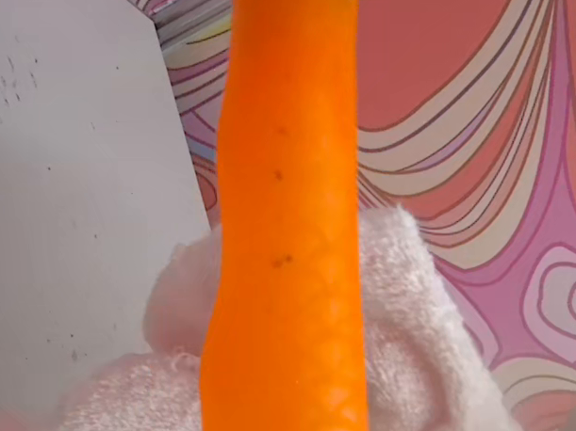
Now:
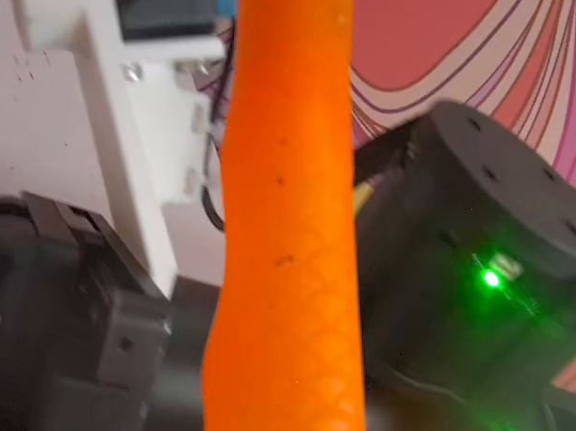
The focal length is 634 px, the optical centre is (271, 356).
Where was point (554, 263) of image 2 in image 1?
moved
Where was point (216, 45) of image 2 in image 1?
hidden
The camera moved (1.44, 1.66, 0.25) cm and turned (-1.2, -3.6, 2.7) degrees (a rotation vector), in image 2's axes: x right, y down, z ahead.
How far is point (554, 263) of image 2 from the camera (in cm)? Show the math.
In image 1: it moved, so can't triangulate
Estimated depth ≈ 15.9 cm
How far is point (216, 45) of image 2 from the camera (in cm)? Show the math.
In image 1: hidden, so can't triangulate
Estimated depth ≈ 15.8 cm
